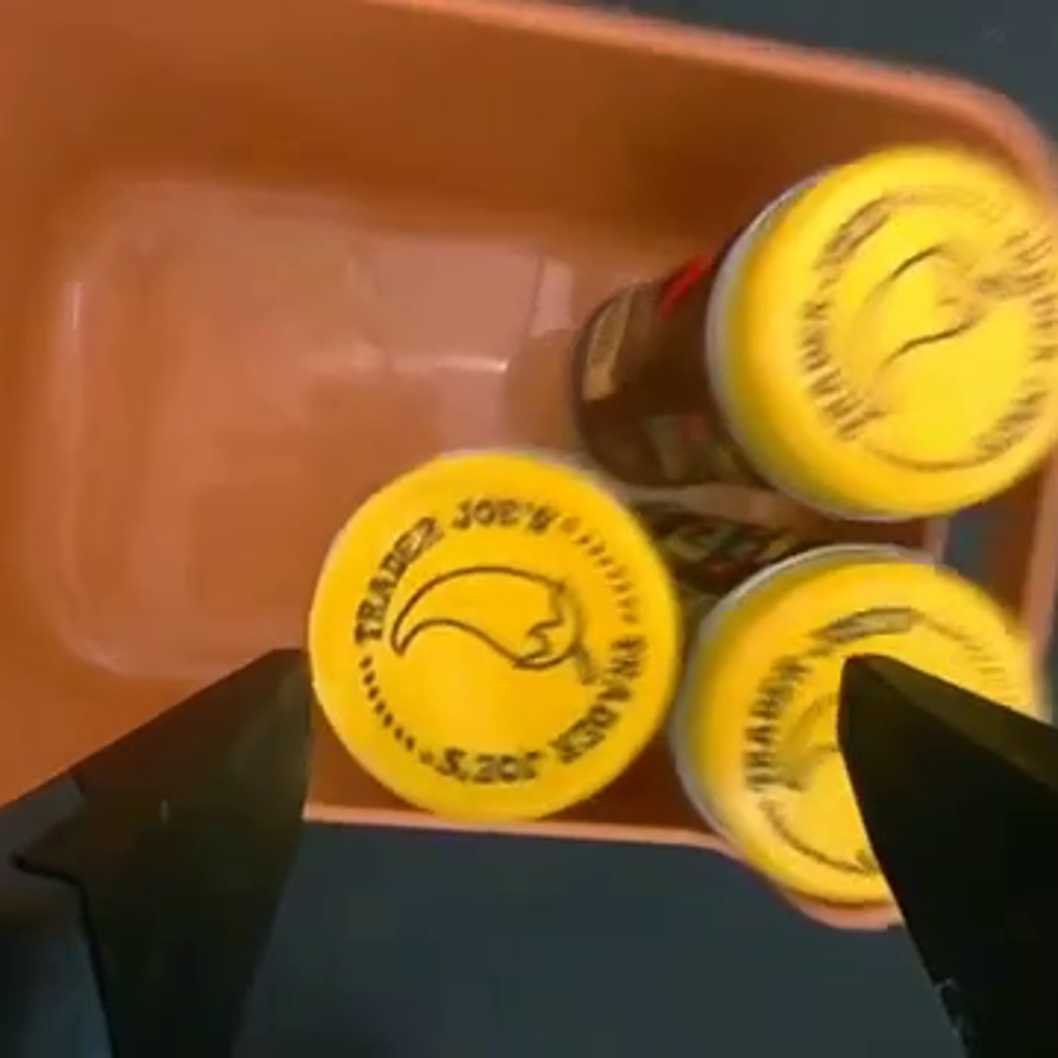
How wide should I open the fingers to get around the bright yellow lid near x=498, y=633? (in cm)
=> about 4.8 cm
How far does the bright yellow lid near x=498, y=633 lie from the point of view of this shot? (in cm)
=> about 12.4 cm
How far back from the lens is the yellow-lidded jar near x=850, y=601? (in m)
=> about 0.126 m
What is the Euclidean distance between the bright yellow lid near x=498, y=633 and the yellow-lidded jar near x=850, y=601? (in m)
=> about 0.047 m
